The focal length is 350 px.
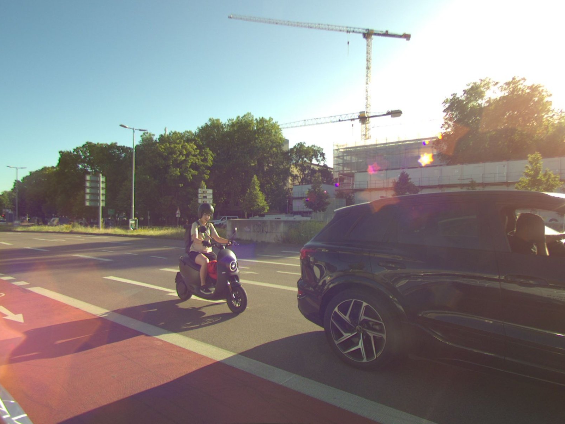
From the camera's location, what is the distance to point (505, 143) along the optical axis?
4856 cm

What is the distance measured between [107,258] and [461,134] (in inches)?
2135

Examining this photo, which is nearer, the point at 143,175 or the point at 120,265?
the point at 120,265

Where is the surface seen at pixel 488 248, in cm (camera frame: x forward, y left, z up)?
(285, -162, -28)

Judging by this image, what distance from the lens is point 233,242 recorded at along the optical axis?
5664mm

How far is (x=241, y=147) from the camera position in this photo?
7872 cm

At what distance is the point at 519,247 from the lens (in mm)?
2763

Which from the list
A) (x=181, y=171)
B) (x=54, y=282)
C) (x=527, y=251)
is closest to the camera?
(x=527, y=251)

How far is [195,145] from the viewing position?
7148 cm

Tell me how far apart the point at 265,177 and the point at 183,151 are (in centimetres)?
2064

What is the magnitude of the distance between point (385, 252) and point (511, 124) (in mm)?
55315

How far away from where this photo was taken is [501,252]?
8.74 feet

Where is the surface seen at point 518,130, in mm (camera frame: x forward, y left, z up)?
(47814, -31153, 10554)

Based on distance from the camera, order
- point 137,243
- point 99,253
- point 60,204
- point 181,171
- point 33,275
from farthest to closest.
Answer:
point 60,204, point 181,171, point 137,243, point 99,253, point 33,275

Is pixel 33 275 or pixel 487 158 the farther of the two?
pixel 487 158

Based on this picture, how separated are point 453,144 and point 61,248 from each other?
196 ft

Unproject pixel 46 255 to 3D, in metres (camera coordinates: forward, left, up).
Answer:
(13.88, 9.54, -1.71)

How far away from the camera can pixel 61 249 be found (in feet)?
54.1

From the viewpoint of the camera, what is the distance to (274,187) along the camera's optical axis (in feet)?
262

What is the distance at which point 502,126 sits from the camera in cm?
5146

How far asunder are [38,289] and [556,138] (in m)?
57.3

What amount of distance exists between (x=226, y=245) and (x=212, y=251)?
446mm

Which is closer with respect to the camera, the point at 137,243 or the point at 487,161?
the point at 137,243
